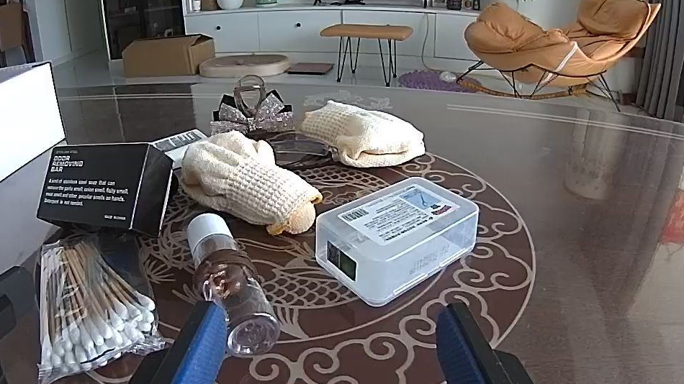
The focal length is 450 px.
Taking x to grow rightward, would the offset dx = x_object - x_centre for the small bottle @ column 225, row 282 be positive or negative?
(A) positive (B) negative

B

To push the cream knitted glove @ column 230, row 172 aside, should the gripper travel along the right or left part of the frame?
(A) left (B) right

A

